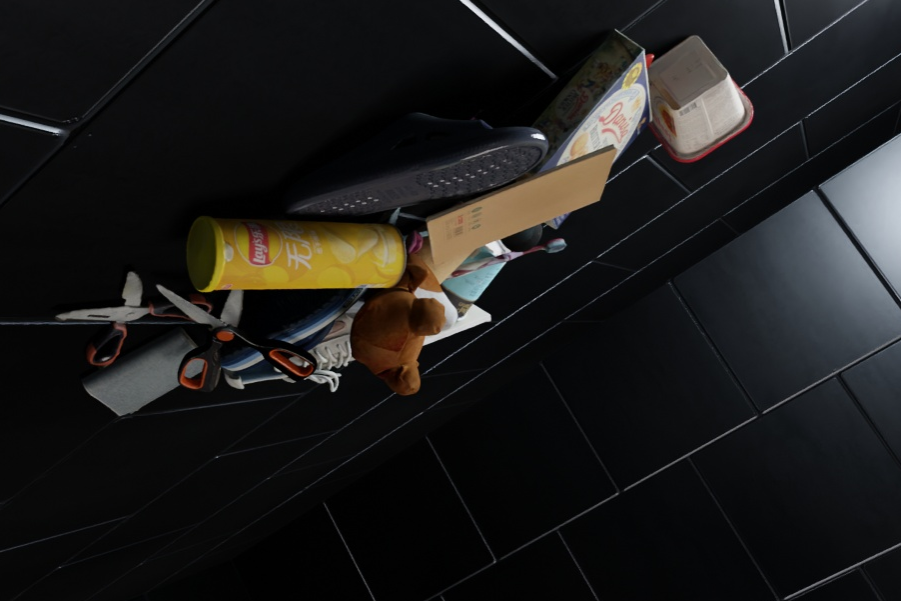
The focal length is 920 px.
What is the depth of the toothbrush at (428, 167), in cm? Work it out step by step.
Opposite edges: (360, 175), (497, 174)
Real size across the view ≈ 15.4 cm
Size in pixels = √((497 − 360)² + (175 − 174)²) = 137 px
Distance from the camera = focal length × real size ÷ size in pixels = 920 × 15.4 ÷ 137 = 103.4 cm
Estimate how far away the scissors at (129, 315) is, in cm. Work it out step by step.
Opposite edges: (85, 359), (208, 302)
Real size across the view ≈ 14.4 cm
Size in pixels = √((208 − 85)² + (359 − 302)²) = 136 px
Distance from the camera = focal length × real size ÷ size in pixels = 920 × 14.4 ÷ 136 = 97.4 cm
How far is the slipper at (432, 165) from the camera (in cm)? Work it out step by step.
Opposite edges: (287, 192), (548, 147)
Real size across the view ≈ 25.9 cm
Size in pixels = √((548 − 287)² + (192 − 147)²) = 265 px
Distance from the camera = focal length × real size ÷ size in pixels = 920 × 25.9 ÷ 265 = 89.9 cm
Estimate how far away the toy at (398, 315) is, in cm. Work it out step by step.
Opposite edges: (430, 238), (373, 374)
Real size across the view ≈ 17.0 cm
Size in pixels = √((430 − 373)² + (374 − 238)²) = 147 px
Distance from the camera = focal length × real size ÷ size in pixels = 920 × 17.0 ÷ 147 = 106.4 cm
